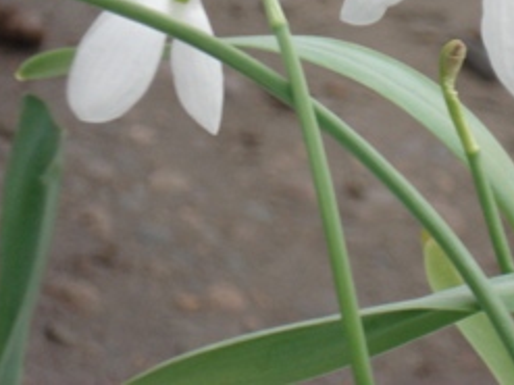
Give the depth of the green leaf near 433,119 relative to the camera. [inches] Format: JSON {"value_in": 13.5}
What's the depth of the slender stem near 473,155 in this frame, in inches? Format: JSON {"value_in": 11.8}
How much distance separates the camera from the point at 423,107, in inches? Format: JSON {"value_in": 13.5}
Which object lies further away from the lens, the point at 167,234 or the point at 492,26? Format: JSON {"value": "point at 167,234"}
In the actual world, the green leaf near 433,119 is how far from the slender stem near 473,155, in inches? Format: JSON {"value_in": 1.8}
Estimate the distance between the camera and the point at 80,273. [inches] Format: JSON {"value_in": 19.2}
